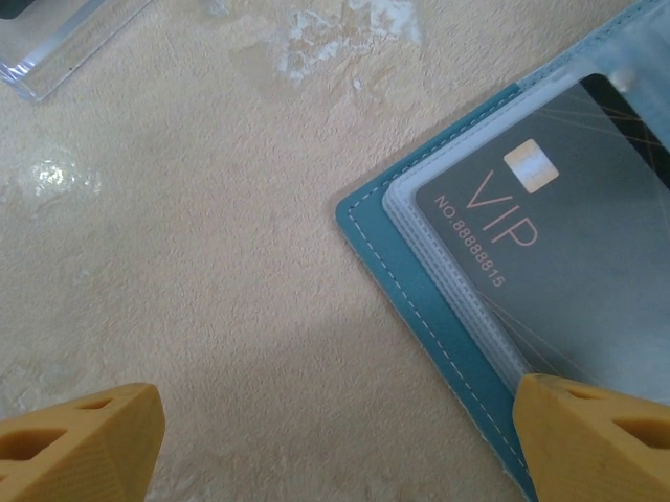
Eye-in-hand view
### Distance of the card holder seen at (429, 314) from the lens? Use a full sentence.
From the viewpoint of this photo, the card holder seen at (429, 314) is 10.2 centimetres away.

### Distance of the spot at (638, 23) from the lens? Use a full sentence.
From the viewpoint of this photo, the spot at (638, 23) is 10.1 centimetres away.

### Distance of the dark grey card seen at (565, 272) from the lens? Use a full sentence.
From the viewpoint of this photo, the dark grey card seen at (565, 272) is 9.4 centimetres away.

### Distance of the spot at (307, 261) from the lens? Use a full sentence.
From the viewpoint of this photo, the spot at (307, 261) is 11.1 centimetres away.

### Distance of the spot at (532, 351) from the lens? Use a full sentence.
From the viewpoint of this photo, the spot at (532, 351) is 9.4 centimetres away.

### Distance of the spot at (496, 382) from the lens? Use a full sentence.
From the viewpoint of this photo, the spot at (496, 382) is 9.8 centimetres away.

